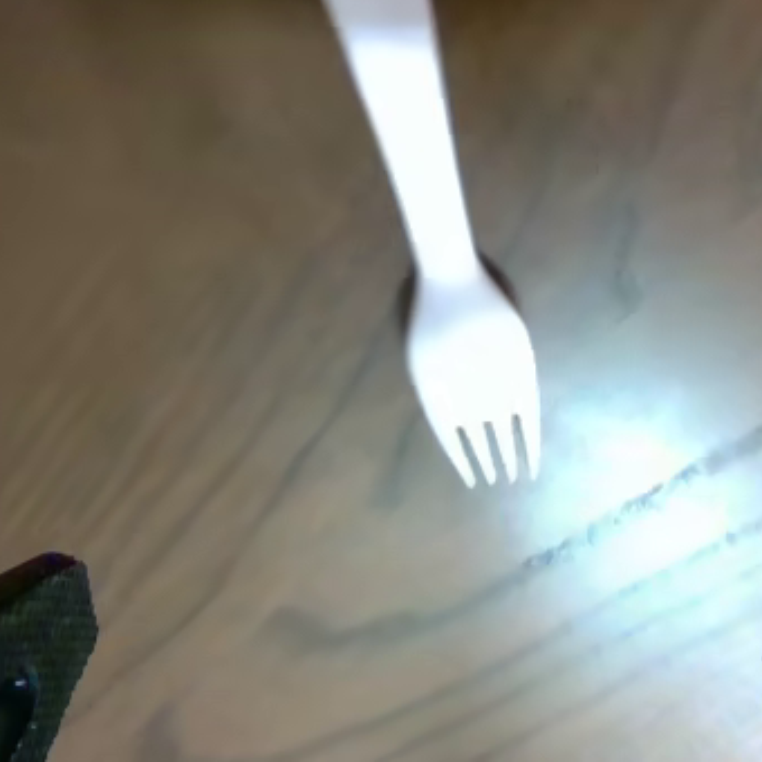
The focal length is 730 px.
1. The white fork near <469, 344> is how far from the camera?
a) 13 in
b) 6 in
b
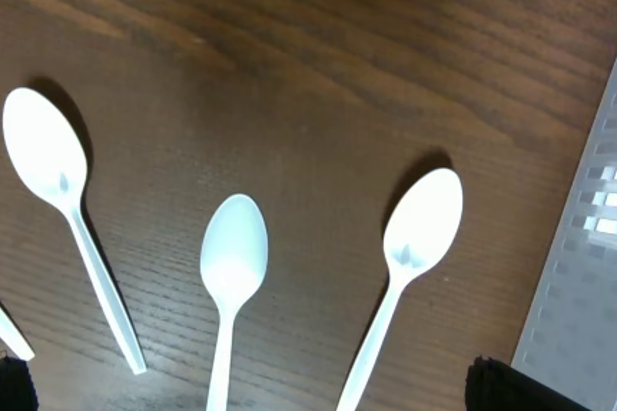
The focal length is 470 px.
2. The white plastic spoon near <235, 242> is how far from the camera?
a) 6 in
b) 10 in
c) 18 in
b
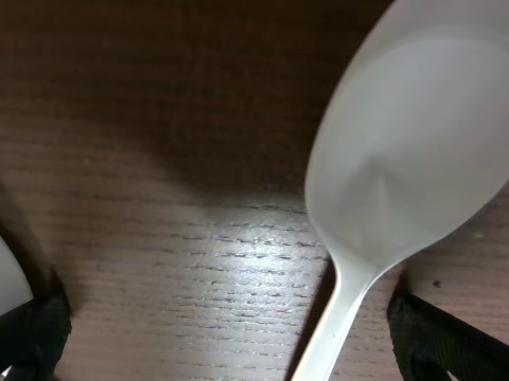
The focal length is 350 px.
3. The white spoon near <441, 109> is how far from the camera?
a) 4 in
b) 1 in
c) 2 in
c
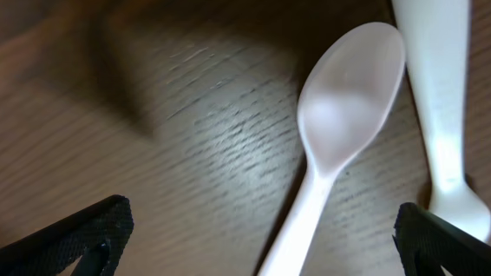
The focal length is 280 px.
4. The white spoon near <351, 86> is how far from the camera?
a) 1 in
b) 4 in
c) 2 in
b
